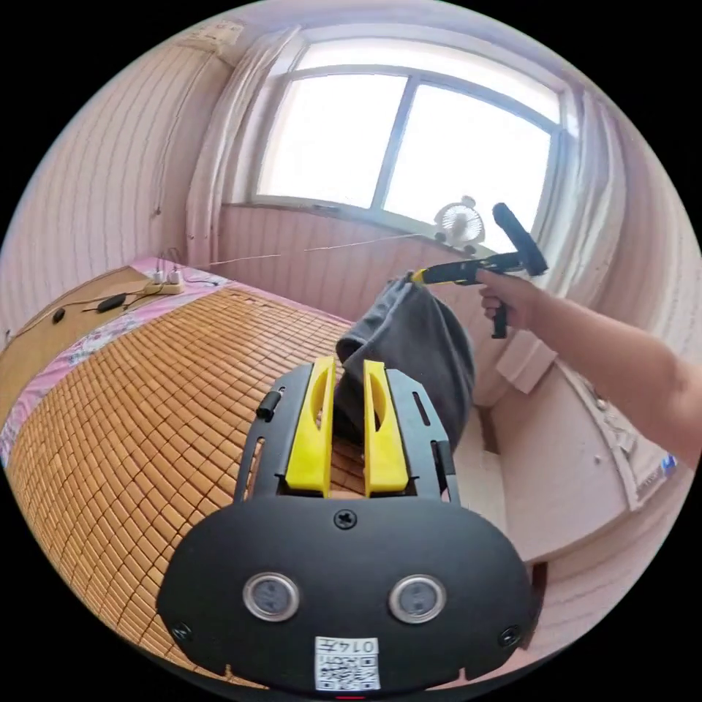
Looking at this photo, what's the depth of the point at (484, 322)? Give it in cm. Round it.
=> Around 111 cm
